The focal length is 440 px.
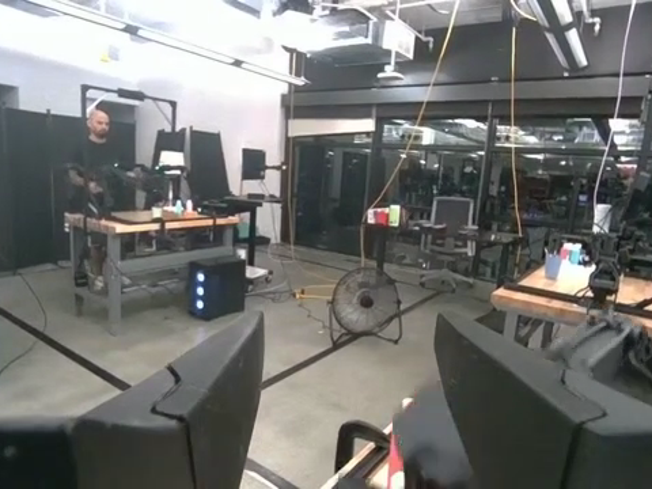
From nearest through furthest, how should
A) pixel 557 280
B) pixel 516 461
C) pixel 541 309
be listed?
pixel 516 461 → pixel 541 309 → pixel 557 280

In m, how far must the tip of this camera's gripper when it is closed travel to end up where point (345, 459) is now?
0.81

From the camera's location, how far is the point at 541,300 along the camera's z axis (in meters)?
1.95

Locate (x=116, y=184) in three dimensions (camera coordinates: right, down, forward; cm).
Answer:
(-174.5, -50.2, 361.8)

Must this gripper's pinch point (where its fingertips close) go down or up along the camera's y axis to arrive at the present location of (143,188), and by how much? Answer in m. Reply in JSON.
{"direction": "up", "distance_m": 0.502}

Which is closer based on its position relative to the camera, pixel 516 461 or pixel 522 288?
pixel 516 461

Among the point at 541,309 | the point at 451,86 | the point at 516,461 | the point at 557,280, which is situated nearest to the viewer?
the point at 516,461

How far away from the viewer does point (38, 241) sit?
433.8 centimetres

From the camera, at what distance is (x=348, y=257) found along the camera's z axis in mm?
5805

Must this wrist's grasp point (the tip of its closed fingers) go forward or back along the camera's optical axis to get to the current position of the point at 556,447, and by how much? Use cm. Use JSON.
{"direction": "back", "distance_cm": 4.5}

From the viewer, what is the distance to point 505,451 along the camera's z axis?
0.253 ft

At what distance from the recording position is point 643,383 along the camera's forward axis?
48.3 cm

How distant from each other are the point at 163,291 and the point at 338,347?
1.94 m

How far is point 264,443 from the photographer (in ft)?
7.25

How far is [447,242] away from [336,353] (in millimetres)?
2385

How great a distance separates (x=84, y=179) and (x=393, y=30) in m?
3.54

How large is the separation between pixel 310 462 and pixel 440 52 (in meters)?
4.78

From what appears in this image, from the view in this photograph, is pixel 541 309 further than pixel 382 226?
No

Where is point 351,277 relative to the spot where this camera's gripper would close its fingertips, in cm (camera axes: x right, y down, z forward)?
(19.9, 25.8, 358.0)

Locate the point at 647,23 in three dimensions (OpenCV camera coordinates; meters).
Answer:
(3.050, -2.097, 4.203)

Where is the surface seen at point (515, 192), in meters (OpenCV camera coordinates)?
(2.097, -0.580, 4.900)

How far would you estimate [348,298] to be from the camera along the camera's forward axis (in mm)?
3624

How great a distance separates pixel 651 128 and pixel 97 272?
496.5cm

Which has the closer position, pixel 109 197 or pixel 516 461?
pixel 516 461

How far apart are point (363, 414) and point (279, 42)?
14.211ft

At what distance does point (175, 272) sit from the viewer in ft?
14.24

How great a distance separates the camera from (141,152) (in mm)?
4695
